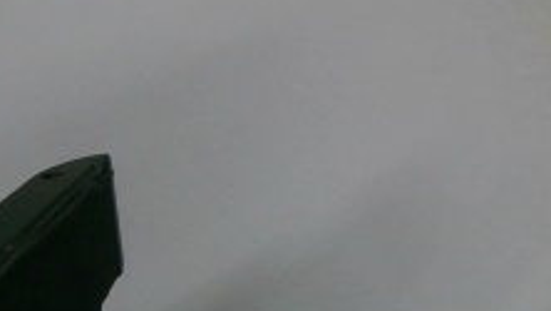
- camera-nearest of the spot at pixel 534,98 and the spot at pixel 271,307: spot at pixel 271,307
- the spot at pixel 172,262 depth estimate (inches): 6
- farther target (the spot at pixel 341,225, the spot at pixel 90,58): spot at pixel 90,58
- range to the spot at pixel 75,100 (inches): 7
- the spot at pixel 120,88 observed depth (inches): 7
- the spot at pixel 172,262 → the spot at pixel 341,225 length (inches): 2
